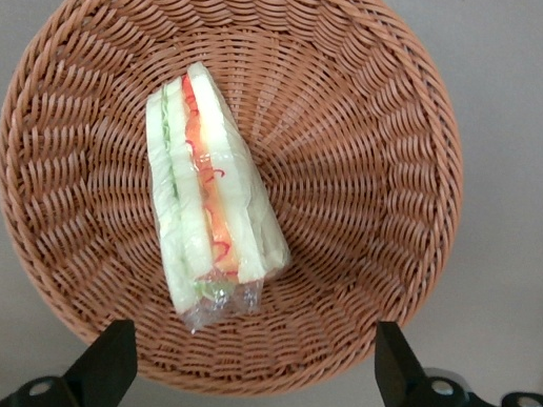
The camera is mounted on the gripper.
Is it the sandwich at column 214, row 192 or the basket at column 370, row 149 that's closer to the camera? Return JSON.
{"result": "sandwich"}

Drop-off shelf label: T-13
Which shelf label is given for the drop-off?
The drop-off shelf label is T-13.

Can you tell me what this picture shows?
A plastic-wrapped sandwich lies in a round wicker basket, with two black gripper fingers at the bottom of the view.

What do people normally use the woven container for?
Holding or carrying things

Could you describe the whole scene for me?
A round, reddish-brown woven basket sits on a plain grey surface, seen from above. Inside it, left of the middle, is a white-bread sandwich in clear wrapping with red, orange and green showing between the slices. Two black gripper fingers reach in from the bottom corners.

